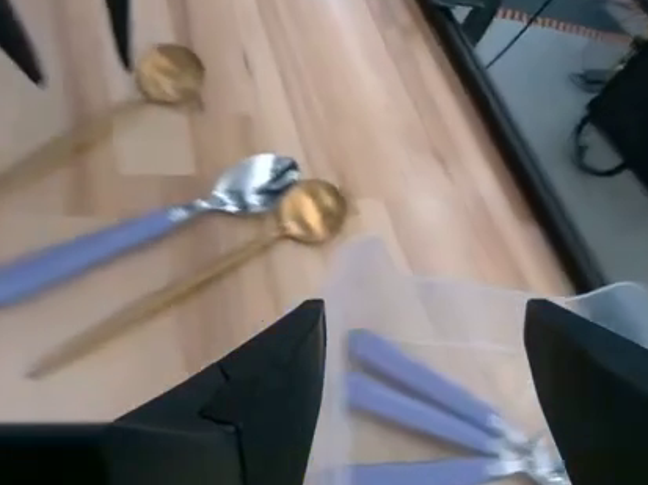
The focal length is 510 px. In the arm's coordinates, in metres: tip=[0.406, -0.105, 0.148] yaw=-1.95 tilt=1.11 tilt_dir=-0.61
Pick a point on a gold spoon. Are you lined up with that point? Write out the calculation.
Gold spoon: pixel (311, 212)
Spot straight below the gripper: (260, 483)
Gap right in the image ~ 0.001 m
Gap up in the image ~ 0.139 m
Image right, in the arm's axes = (cos(yaw), sin(yaw)) = (cos(-1.95), sin(-1.95)) = (-0.370, -0.929)
Image up, in the arm's axes = (-sin(yaw), cos(yaw)) = (0.929, -0.370)
Move = gap right * image right + gap up * image up = 0.001 * (-0.370, -0.929) + 0.139 * (0.929, -0.370) = (0.129, -0.052) m
New position = tip + move = (0.406, -0.105) + (0.129, -0.052) = (0.535, -0.157) m
Distance to move = sqrt(0.129**2 + (-0.052)**2) = 0.139 m
Lined up (within 0.02 m)? 0.139 >= 0.02, so no
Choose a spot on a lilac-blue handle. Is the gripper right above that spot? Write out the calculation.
Lilac-blue handle: pixel (41, 269)
Spot straight below the gripper: (260, 483)
Gap right in the image ~ -0.112 m
Gap up in the image ~ 0.073 m
Image right, in the arm's axes = (cos(yaw), sin(yaw)) = (cos(-1.95), sin(-1.95)) = (-0.370, -0.929)
Image up, in the arm's axes = (-sin(yaw), cos(yaw)) = (0.929, -0.370)
Move = gap right * image right + gap up * image up = -0.112 * (-0.370, -0.929) + 0.073 * (0.929, -0.370) = (0.109, 0.077) m
New position = tip + move = (0.406, -0.105) + (0.109, 0.077) = (0.515, -0.028) m
Distance to move = sqrt(0.109**2 + 0.077**2) = 0.133 m
Lined up (within 0.02 m)? 0.133 >= 0.02, so no
